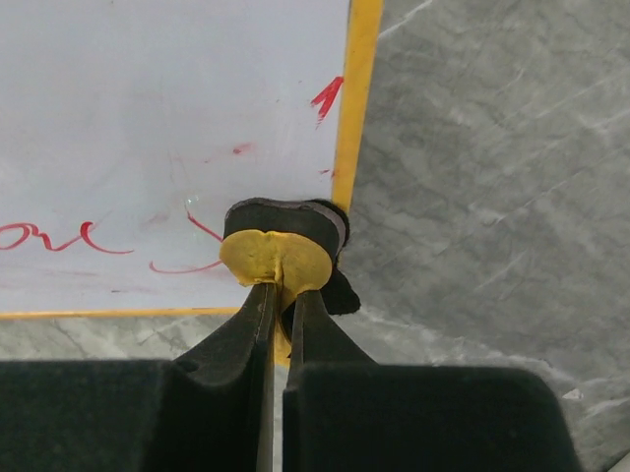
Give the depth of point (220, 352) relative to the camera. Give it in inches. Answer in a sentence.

The estimated depth of point (220, 352) from the camera is 3.2in.

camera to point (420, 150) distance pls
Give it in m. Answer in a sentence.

Relative to the camera, point (420, 150) sits at a depth of 0.193m.

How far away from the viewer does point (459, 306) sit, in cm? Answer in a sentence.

Point (459, 306) sits 21.2cm from the camera.

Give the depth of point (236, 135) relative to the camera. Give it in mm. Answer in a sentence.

Point (236, 135) has a depth from the camera of 114mm.

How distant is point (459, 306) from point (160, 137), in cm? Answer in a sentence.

The distance separating point (160, 137) and point (459, 306) is roughly 16.1cm.

